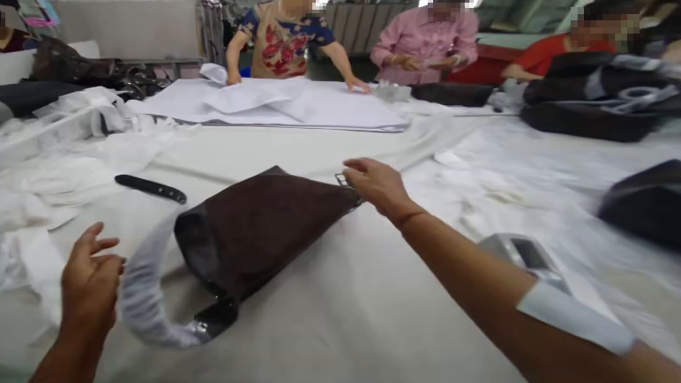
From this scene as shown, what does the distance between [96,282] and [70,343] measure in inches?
2.65

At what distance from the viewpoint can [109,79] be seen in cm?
85.0

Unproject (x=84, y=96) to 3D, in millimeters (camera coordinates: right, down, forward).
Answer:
(-860, -427, 687)

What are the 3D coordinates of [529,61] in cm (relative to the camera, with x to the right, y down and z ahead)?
(109.7, -107.1, 200.6)

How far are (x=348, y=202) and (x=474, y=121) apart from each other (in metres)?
1.034

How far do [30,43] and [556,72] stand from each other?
7.963 ft

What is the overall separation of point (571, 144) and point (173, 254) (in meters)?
1.384

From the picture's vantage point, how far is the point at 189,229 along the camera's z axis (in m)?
0.411

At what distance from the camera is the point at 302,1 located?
1.117 m

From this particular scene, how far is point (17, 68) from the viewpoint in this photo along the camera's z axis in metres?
0.698

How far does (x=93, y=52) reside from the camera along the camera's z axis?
110.8cm

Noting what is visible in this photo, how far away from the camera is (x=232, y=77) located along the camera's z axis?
4.101ft

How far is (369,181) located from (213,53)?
2.542m

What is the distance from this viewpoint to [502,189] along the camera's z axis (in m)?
0.862

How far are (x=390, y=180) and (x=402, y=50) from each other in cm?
169.8

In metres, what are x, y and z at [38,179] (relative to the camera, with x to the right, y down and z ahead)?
(-0.708, -0.025, 0.477)

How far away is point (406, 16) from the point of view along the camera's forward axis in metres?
1.552

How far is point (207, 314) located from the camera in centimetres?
32.8
